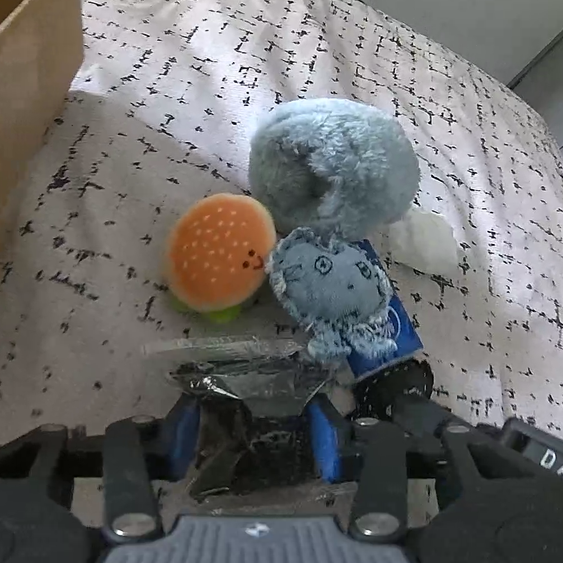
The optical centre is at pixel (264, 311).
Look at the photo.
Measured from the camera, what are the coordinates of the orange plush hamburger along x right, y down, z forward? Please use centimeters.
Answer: (-1.6, -2.4, 17.6)
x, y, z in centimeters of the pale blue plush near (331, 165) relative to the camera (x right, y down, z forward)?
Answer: (3.4, -6.2, 17.7)
